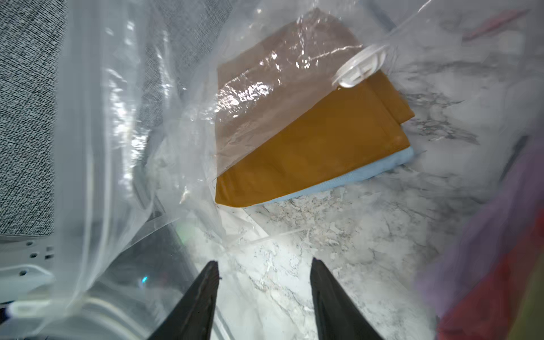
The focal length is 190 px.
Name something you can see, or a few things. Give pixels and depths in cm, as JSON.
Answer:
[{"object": "white valve", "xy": [360, 68], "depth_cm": 16.5}, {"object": "light blue trousers", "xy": [391, 163], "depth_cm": 23.8}, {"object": "orange trousers", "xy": [309, 153], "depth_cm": 26.9}]

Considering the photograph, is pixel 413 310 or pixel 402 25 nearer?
pixel 413 310

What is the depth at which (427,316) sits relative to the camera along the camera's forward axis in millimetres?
196

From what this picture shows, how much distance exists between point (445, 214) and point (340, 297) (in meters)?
0.230

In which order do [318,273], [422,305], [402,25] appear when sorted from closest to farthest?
[318,273]
[422,305]
[402,25]

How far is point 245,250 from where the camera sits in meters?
0.312

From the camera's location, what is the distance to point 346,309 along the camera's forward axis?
0.218 feet

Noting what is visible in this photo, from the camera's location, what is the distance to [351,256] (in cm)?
24.3

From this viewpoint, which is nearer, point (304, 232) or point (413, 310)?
point (413, 310)

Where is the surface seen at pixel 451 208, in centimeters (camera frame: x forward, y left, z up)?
(21.6, -21.3, -4.7)

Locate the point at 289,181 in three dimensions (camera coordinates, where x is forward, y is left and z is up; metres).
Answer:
(0.273, -0.035, -0.022)

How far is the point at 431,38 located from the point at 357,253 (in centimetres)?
32.2

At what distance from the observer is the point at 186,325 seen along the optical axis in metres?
0.063

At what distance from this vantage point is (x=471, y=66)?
0.255 meters

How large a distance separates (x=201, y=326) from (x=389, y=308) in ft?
0.752

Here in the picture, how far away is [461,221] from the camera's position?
210 millimetres

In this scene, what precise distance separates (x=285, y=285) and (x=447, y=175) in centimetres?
24.2

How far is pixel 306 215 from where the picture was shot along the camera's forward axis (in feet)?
0.932
